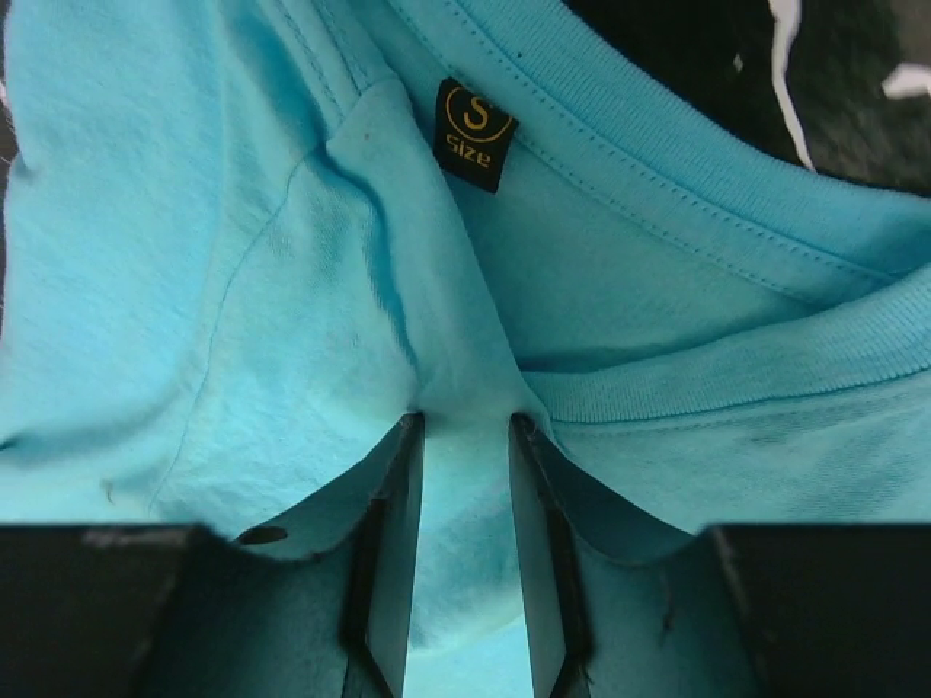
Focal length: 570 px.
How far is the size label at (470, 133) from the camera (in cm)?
12.1
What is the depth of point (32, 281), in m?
0.185
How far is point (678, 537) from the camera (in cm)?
7.1
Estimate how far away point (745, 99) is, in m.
0.099
